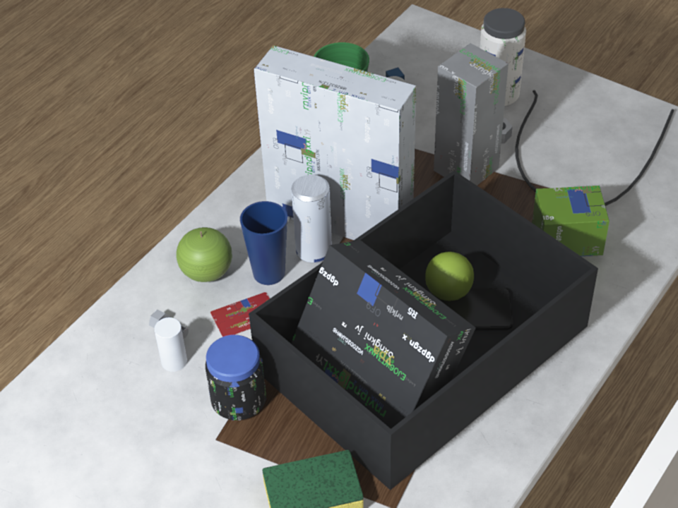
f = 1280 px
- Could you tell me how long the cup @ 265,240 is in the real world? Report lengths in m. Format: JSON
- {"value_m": 0.12}
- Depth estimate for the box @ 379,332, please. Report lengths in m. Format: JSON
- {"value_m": 1.59}
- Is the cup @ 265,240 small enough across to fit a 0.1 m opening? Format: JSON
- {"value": true}
